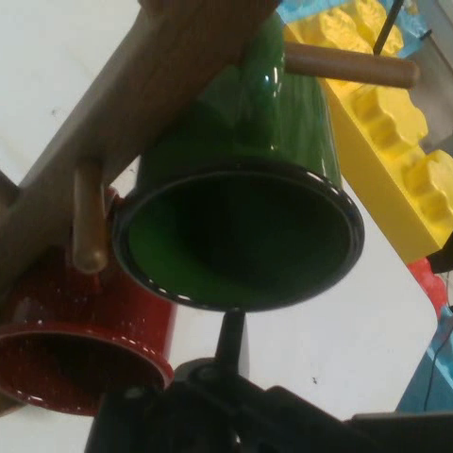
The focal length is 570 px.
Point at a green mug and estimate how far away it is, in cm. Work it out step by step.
Position in the image: (239, 219)
Endpoints: (166, 297), (329, 123)
Apparent size = √((329 - 166)² + (297 - 123)²) = 238 px
Actual size ≈ 9.2 cm
Distance from the camera = focal length × actual size / apparent size = 570 × 9.2 / 238 = 22.0 cm
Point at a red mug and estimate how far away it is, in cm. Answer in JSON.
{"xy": [75, 310], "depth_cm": 25.9}
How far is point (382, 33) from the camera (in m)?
1.00
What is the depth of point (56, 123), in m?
0.44
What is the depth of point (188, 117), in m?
0.19
